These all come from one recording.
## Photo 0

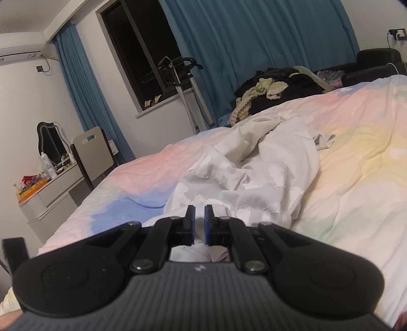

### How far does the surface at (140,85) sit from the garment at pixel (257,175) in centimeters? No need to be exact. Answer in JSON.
{"value_cm": 198}

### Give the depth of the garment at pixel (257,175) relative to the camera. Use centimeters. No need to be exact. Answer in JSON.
{"value_cm": 23}

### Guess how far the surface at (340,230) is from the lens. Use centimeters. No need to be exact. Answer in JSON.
{"value_cm": 16}

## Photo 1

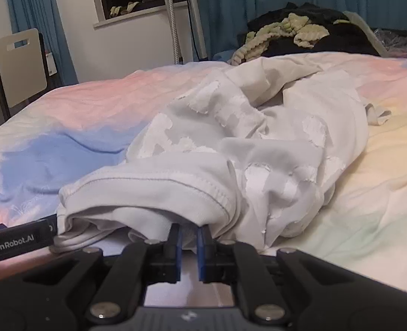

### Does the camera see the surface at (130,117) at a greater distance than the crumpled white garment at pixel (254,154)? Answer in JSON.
{"value": true}

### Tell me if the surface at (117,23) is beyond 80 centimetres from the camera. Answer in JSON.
{"value": true}

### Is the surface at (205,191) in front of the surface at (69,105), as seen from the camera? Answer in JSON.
{"value": true}

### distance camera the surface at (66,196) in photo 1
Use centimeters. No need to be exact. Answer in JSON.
{"value_cm": 21}

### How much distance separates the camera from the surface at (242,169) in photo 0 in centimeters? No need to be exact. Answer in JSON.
{"value_cm": 24}

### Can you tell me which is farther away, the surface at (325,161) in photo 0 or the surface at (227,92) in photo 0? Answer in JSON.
{"value": "surface at (227,92) in photo 0"}

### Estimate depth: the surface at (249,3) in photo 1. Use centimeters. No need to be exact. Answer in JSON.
{"value_cm": 142}

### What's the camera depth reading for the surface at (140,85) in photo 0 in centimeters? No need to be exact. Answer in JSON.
{"value_cm": 186}

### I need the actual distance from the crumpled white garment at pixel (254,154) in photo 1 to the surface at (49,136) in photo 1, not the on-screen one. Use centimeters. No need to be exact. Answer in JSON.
{"value_cm": 41}

